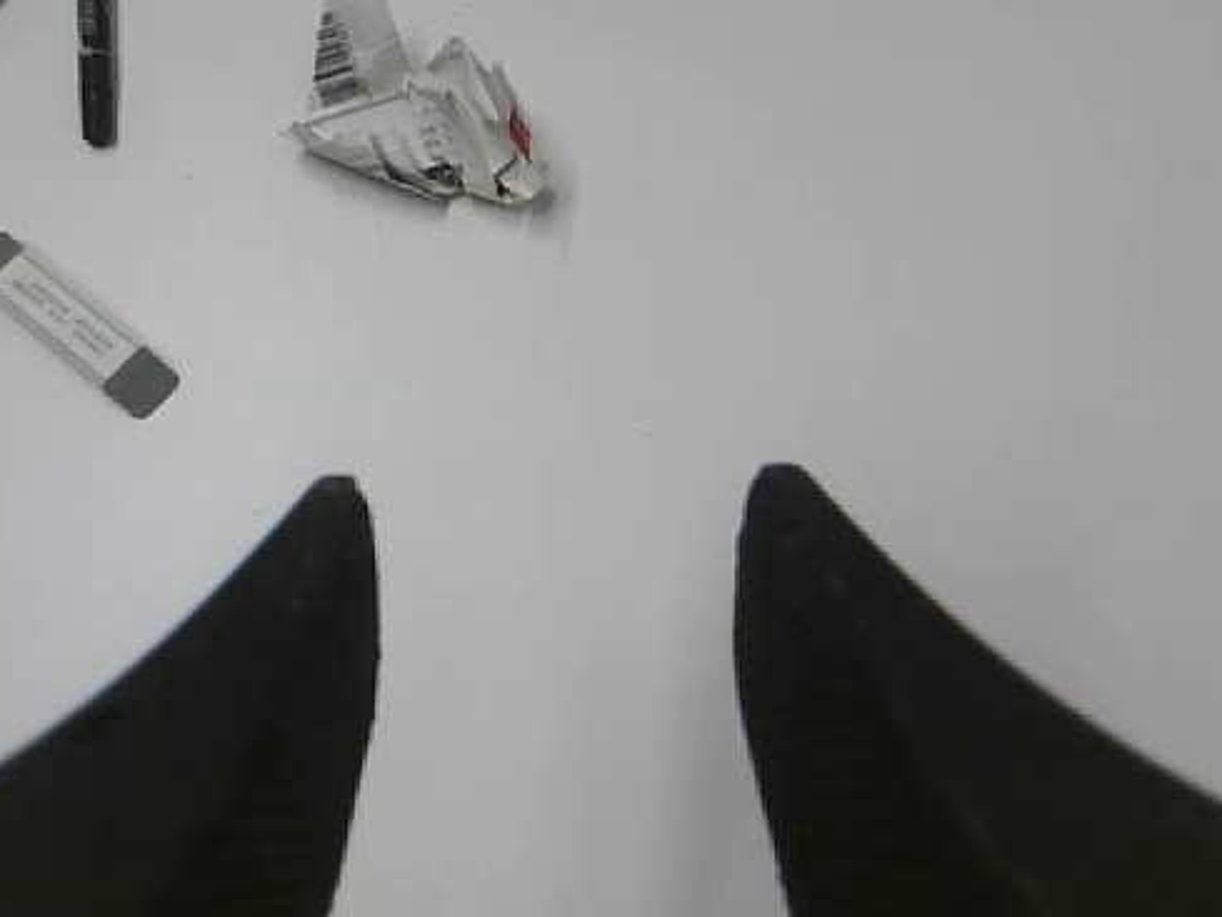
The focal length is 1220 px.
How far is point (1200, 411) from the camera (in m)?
0.33
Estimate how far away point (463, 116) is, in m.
0.33
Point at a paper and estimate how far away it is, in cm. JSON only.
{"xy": [441, 133], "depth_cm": 33.3}
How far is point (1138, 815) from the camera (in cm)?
6.7
